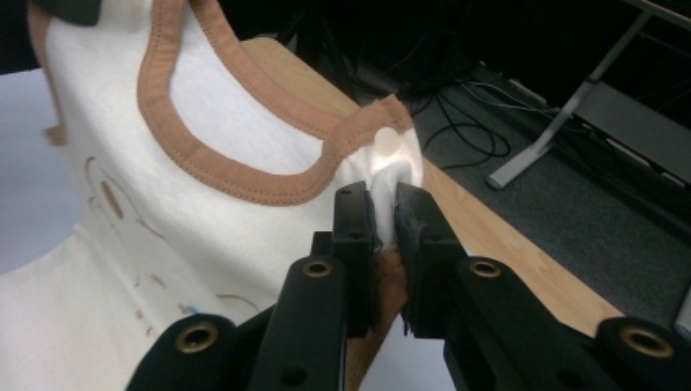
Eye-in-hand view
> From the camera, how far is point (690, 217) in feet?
Approx. 5.1 ft.
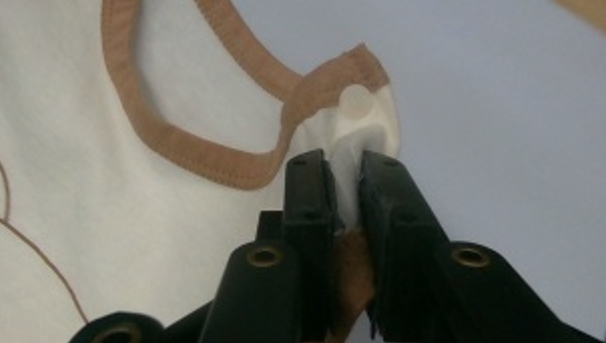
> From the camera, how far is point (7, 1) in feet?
Approx. 0.5 ft.
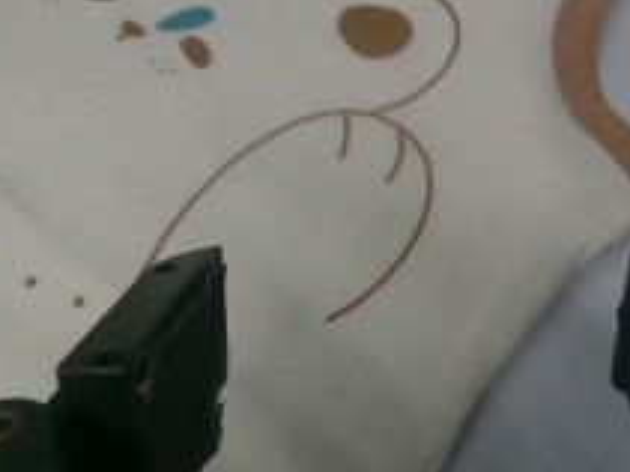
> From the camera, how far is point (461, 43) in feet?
Approx. 0.6 ft.
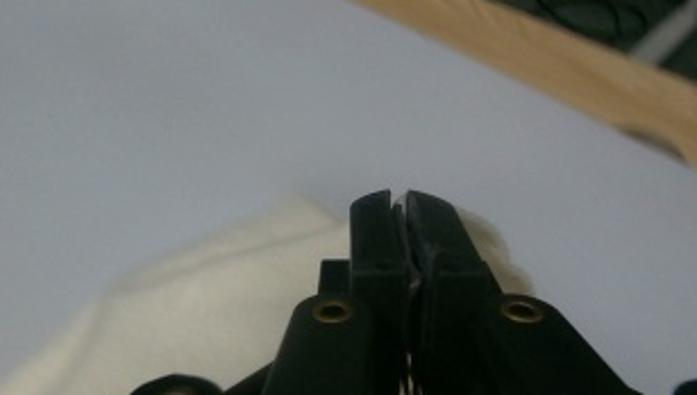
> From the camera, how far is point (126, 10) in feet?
Approx. 1.2 ft.
